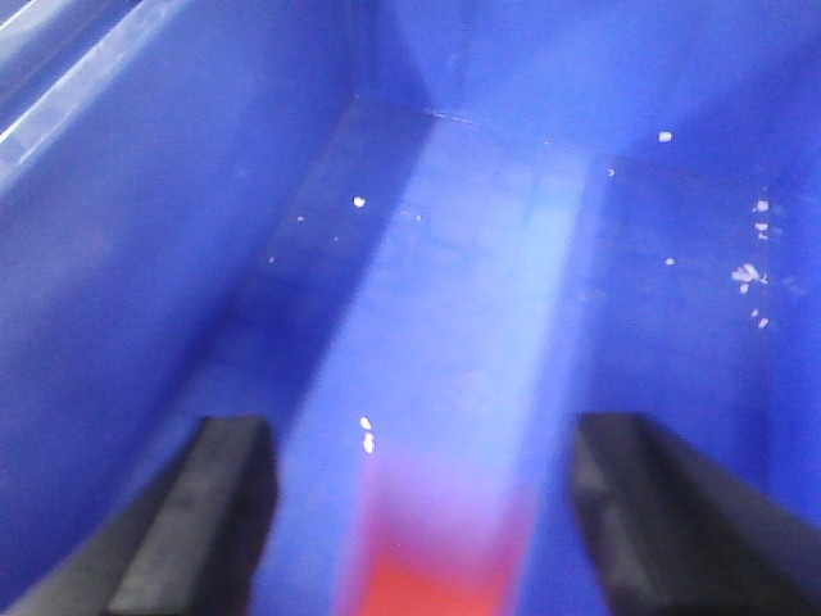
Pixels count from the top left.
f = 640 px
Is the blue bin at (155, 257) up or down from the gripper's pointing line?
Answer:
down
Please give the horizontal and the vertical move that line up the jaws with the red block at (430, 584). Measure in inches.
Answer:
right by 0.4 inches / down by 6.2 inches
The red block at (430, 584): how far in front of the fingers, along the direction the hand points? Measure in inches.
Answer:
4.6 inches
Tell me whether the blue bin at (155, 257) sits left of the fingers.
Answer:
yes
